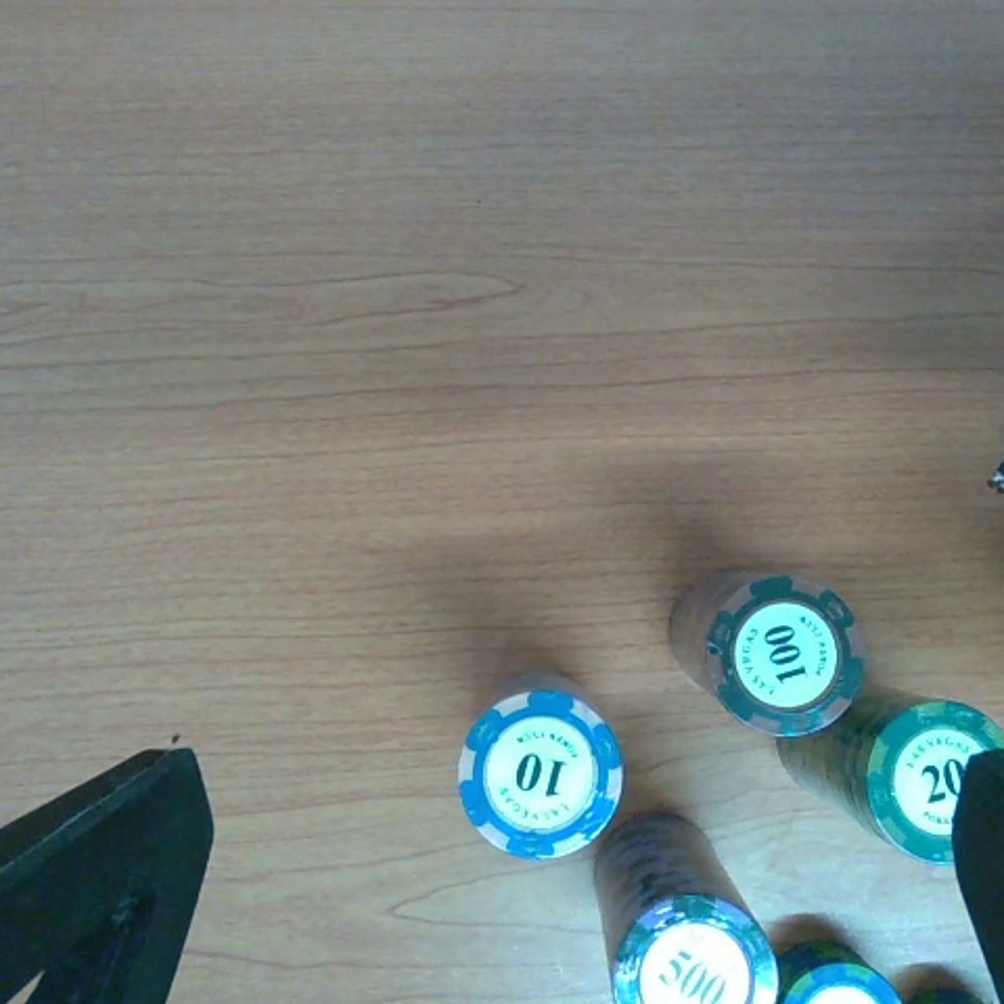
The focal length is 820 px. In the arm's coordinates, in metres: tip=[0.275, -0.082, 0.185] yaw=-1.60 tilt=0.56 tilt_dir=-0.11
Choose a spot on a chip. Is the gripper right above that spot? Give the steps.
Chip: pixel (538, 764)
Where the gripper would land: (560, 702)
Gap right in the image ≈ -0.006 m
Gap up in the image ≈ -0.015 m
Image right, in the arm's axes = (cos(yaw), sin(yaw)) = (cos(-1.60), sin(-1.60)) = (-0.029, -1.000)
Image up, in the arm's axes = (-sin(yaw), cos(yaw)) = (1.000, -0.029)
Move = gap right * image right + gap up * image up = -0.006 * (-0.029, -1.000) + (-0.015) * (1.000, -0.029) = (-0.015, 0.006) m
Goal = tip + move = (0.275, -0.082) + (-0.015, 0.006) = (0.260, -0.076) m
Distance to move = sqrt((-0.015)^2 + 0.006^2) = 0.016 m
Lined up (within 0.02 m)? 0.016 < 0.02, so yes
